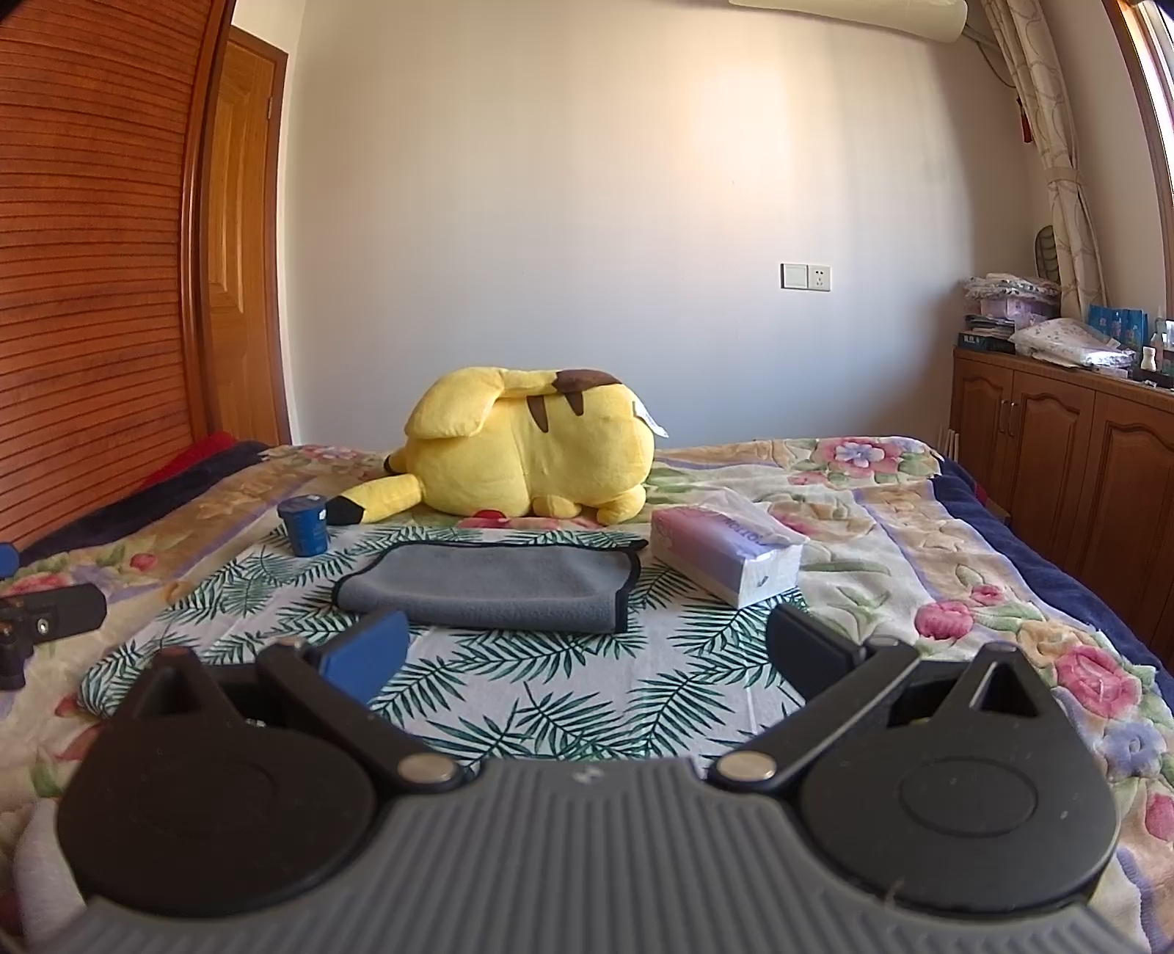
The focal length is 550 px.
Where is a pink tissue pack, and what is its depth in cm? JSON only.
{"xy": [743, 558], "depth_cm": 48.9}
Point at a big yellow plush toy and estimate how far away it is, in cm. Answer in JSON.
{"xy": [495, 439], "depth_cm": 78.4}
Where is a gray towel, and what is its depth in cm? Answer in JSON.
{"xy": [564, 588], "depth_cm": 52.6}
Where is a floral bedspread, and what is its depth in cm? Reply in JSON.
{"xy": [890, 564], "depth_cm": 60.2}
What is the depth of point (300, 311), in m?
1.824
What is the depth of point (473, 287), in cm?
173.6
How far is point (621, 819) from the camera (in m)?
0.050
